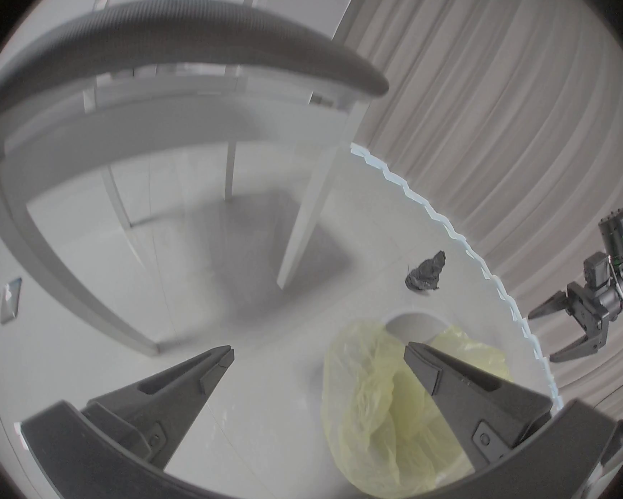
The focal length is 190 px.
Prompt: closer one? the spot at 299,192 / the spot at 264,288
Use a full sentence.
Response: Checking the spot at 299,192 against the spot at 264,288, the one with less depth is the spot at 264,288.

Prompt: closer one? the spot at 450,298 / the spot at 301,252
Use a full sentence.
Response: Checking the spot at 450,298 against the spot at 301,252, the one with less depth is the spot at 301,252.

Prompt: closer one? the spot at 394,176 / the spot at 201,299
Use a full sentence.
Response: Checking the spot at 394,176 against the spot at 201,299, the one with less depth is the spot at 201,299.

Prompt: What is the depth value of the spot at 376,140? Use a full sentence.
Response: Seen from the camera, the spot at 376,140 lies at a depth of 133.2 centimeters.

